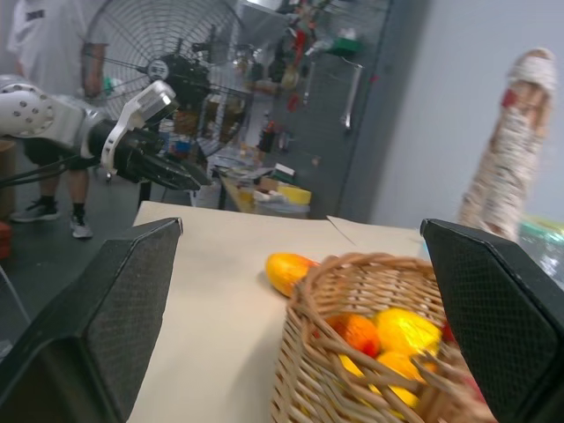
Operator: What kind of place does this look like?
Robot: It looks like a workshop or lab, with tools hanging in the background.
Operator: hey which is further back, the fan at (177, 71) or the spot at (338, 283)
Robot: The fan at (177, 71).
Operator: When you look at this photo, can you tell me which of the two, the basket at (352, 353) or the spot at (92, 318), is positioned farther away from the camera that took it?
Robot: The basket at (352, 353).
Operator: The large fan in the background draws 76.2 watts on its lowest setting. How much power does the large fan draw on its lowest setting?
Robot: 76.2 watts
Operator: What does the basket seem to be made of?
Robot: Woven wicker
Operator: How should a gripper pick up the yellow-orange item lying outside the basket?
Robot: Close gently around its middle so that it isn't squashed and doesn't roll away.
